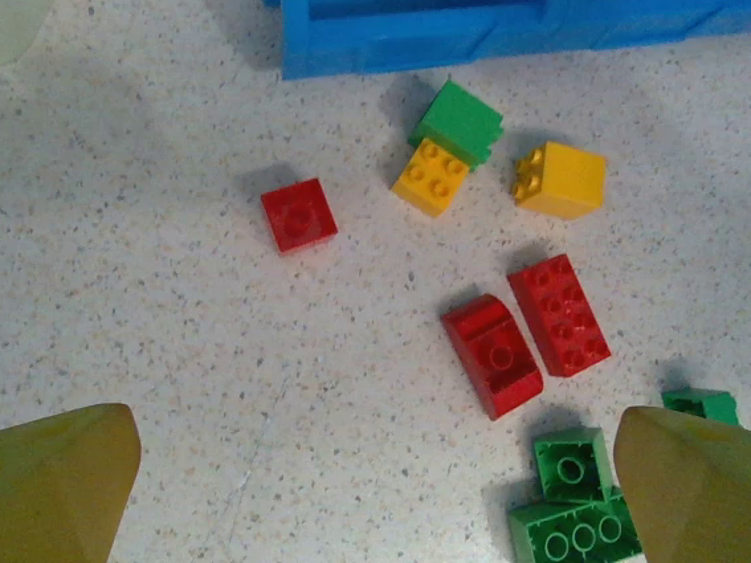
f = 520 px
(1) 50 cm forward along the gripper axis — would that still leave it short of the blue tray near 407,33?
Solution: no
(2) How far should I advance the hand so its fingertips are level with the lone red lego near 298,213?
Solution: approx. 0.18 m
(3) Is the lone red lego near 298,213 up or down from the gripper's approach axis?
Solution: down
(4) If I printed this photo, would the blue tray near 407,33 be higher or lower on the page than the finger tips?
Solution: higher
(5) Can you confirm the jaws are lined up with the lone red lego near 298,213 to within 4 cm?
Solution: no
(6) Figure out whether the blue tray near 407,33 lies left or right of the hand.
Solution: right
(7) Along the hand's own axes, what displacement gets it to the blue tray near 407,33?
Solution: 0.02 m right, 0.05 m up, 0.21 m forward
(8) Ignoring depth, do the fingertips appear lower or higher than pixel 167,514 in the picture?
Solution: higher
